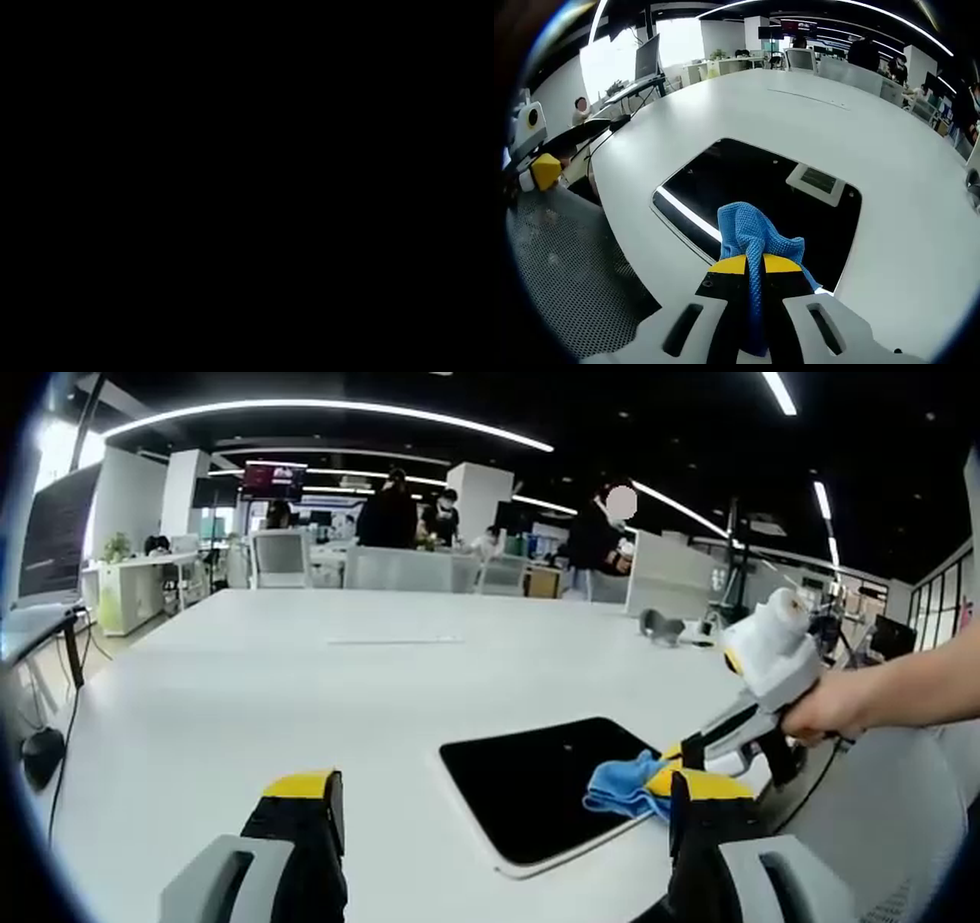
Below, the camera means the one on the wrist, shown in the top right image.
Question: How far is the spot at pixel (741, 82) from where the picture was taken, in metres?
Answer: 0.620 m

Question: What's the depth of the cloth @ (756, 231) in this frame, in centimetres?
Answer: 11.7 cm

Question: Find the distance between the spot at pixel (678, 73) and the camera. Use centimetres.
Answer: 370.4 cm

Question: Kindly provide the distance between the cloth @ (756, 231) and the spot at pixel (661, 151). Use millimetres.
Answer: 240 mm

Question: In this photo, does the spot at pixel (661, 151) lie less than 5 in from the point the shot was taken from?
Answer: no

